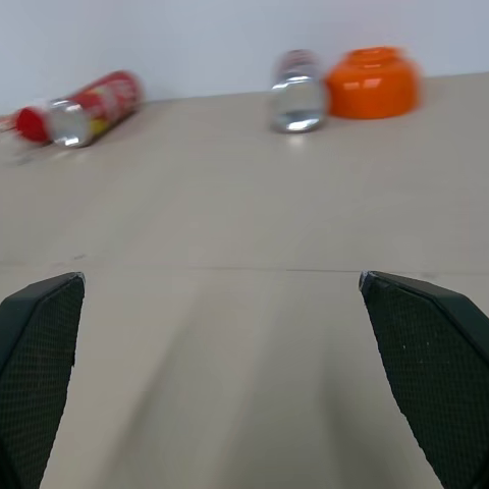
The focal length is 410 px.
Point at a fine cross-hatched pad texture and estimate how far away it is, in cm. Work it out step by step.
Location: (454, 402)
Edge pixels: (390, 285), (487, 461)
Apparent size = √((487 − 390)² + (461 − 285)²) = 201 px
Actual size ≈ 3.4 cm
Distance = focal length × actual size ÷ apparent size = 410 × 3.4 ÷ 201 = 6.9 cm
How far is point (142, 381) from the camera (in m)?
0.180
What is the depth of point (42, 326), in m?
0.074
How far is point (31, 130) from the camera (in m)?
0.498
